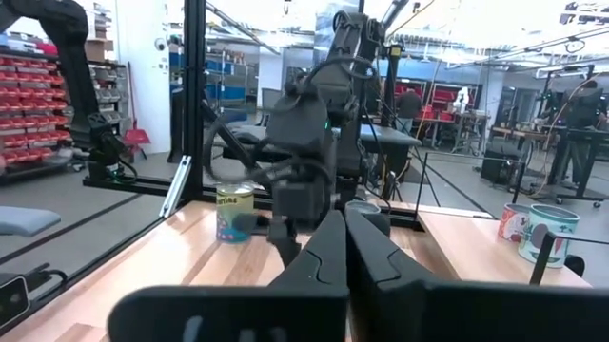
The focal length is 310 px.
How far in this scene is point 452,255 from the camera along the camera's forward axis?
19.83 inches

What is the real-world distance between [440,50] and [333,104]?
4740mm

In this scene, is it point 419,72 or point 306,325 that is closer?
point 306,325

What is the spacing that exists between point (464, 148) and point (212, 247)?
4.865 m

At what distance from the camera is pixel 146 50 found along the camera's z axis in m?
3.705

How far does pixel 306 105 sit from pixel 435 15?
4.869 m

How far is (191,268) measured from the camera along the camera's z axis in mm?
478

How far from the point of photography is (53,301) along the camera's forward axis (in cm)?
38.0

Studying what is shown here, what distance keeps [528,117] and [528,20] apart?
1301mm

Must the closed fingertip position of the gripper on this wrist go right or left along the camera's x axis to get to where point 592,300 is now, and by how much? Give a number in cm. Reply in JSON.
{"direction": "right", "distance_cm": 2.1}

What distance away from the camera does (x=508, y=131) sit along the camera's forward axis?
4310 mm

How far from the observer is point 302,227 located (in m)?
0.354

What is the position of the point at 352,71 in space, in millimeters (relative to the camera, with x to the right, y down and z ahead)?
(63, -150, 453)

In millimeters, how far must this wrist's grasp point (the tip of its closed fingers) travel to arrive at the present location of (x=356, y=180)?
591

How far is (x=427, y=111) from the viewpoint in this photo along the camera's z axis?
15.279 feet

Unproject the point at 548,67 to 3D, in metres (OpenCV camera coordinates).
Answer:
(3.305, -1.456, 4.190)

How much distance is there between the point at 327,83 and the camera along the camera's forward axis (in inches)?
16.90

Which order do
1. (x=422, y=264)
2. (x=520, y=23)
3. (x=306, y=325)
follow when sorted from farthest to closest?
(x=520, y=23), (x=422, y=264), (x=306, y=325)

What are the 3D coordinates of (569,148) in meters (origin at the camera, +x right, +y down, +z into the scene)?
(3.310, -0.307, 3.857)

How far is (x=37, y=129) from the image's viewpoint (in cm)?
314.1

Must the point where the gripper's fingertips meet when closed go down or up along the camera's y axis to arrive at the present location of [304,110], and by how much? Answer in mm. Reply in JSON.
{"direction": "up", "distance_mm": 85}

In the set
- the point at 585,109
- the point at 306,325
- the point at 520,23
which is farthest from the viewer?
the point at 520,23

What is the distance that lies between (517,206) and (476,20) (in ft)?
15.365

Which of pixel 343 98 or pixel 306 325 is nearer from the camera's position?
pixel 306 325

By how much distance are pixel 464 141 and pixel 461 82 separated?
87.9 cm

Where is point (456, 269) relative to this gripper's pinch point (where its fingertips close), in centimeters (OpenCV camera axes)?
(21.2, 12.9, 35.3)

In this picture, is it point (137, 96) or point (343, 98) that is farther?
point (137, 96)
